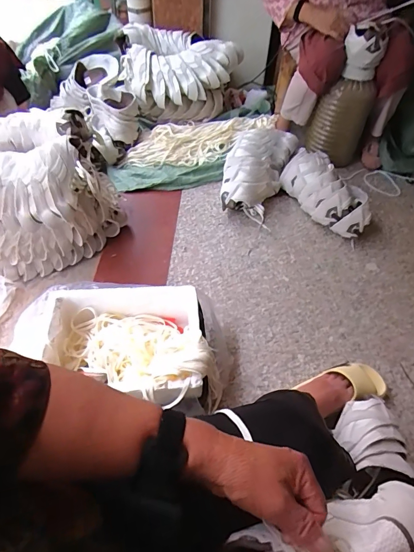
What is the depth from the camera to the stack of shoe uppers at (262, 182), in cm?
132.1
